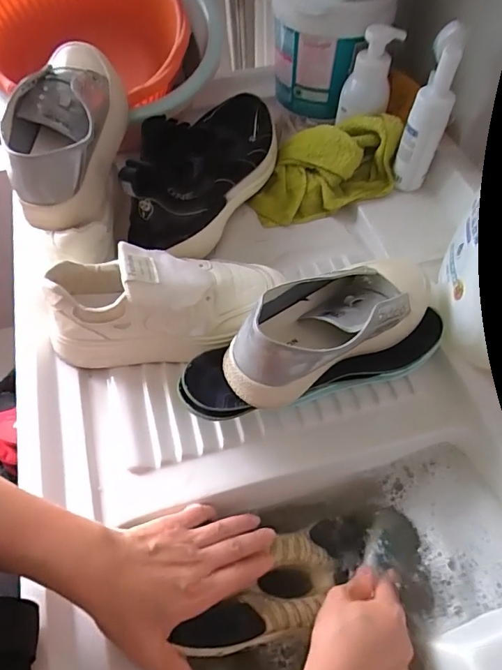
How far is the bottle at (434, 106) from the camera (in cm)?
57.0
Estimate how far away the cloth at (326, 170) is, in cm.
63.9
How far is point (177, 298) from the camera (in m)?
0.426
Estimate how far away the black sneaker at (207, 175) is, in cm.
59.4
